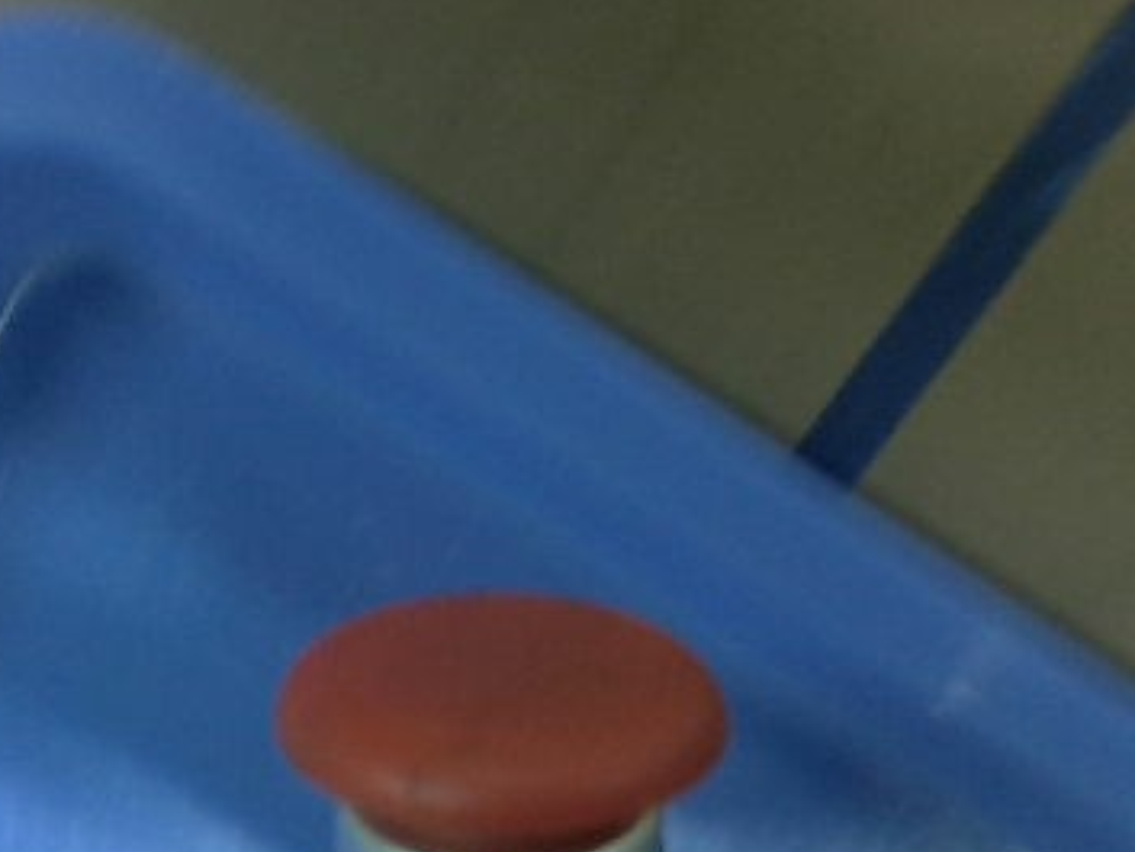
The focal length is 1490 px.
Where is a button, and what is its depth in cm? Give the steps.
Pixel: (496, 731)
Opposite edges: (281, 731), (728, 731)
Apparent size = 728 - 281 = 447 px
Actual size ≈ 3.7 cm
Depth = focal length × actual size / apparent size = 1490 × 3.7 / 447 = 12.3 cm
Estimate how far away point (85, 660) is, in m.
0.214
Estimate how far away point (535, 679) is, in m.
0.125
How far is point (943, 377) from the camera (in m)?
0.207
